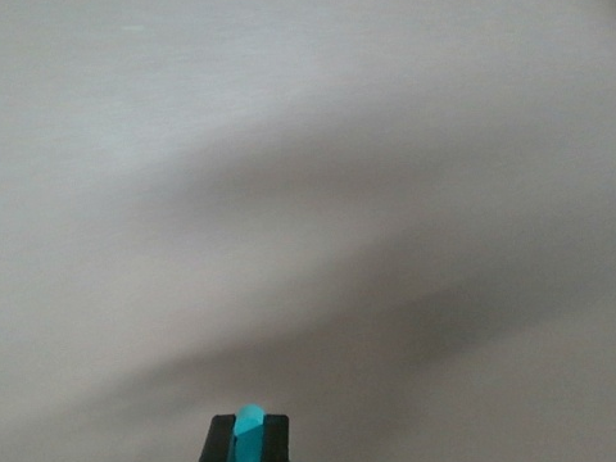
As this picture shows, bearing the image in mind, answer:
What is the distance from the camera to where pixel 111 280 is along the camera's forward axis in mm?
195

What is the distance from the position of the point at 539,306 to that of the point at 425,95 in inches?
3.83

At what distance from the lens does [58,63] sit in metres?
0.179

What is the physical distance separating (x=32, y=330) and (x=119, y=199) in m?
0.068

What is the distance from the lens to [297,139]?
18.8cm

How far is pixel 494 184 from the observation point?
0.196 metres

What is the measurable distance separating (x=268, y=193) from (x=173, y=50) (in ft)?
0.203

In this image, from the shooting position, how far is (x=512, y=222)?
0.199 m

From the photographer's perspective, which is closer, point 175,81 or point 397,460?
point 175,81

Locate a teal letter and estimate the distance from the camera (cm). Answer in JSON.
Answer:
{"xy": [245, 460], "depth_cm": 14.6}

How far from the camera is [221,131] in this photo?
0.611ft

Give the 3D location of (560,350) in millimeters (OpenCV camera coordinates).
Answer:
(105, 50, 211)

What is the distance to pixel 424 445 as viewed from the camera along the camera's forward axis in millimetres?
216

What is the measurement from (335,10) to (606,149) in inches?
4.52

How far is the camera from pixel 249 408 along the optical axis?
0.155 meters

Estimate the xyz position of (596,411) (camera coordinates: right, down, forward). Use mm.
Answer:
(125, 78, 217)

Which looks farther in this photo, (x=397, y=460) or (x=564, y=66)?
(x=397, y=460)
